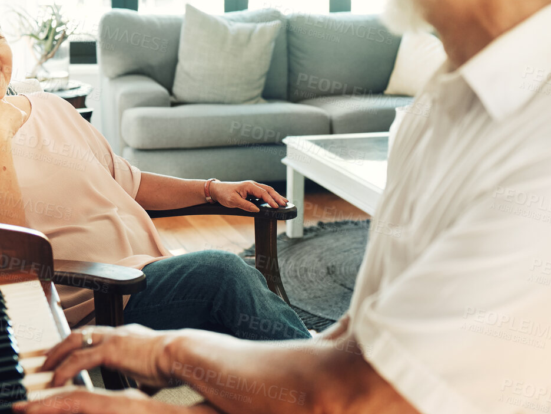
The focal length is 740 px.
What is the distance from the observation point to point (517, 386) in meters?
0.69

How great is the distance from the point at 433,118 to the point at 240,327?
2.57 feet

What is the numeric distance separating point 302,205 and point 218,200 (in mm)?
1635

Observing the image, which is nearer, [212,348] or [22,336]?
[212,348]

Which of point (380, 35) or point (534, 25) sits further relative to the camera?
point (380, 35)

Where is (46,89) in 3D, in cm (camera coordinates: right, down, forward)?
(-107, -55, 347)

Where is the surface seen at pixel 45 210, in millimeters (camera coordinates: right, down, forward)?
(-513, 7, 1672)

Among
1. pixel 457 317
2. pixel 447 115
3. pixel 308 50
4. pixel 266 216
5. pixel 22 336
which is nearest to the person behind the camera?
pixel 457 317

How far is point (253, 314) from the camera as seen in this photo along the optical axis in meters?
1.56

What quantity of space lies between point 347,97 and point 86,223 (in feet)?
10.0

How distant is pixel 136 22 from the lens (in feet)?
13.8

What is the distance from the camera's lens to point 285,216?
180 centimetres

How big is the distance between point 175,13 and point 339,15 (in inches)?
41.4

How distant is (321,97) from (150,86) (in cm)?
115

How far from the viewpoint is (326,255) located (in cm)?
331

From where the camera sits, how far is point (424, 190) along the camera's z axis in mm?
841

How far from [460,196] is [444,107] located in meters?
0.17

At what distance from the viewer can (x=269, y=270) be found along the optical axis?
195cm

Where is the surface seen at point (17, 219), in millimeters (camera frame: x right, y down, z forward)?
(-526, 23, 1530)

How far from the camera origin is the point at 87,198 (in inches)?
67.9

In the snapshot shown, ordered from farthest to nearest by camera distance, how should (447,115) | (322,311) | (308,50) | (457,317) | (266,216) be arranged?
(308,50), (322,311), (266,216), (447,115), (457,317)

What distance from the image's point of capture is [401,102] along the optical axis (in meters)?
4.26

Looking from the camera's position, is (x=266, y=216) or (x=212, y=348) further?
(x=266, y=216)
